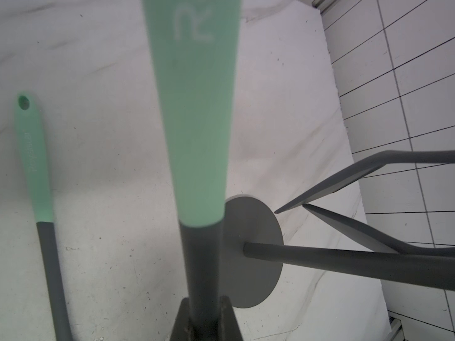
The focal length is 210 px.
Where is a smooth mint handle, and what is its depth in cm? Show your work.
Pixel: (29, 123)
Opposite edges: (23, 93), (44, 221)
Span in pixels = sqrt((44 - 23)^2 + (221 - 93)^2) = 130 px
Real span: about 11.1 cm
Distance from the camera = focal length * real span / span in pixels = 210 * 11.1 / 130 = 17.9 cm
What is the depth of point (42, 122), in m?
0.196
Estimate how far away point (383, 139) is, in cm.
45.6
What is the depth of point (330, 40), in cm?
51.4
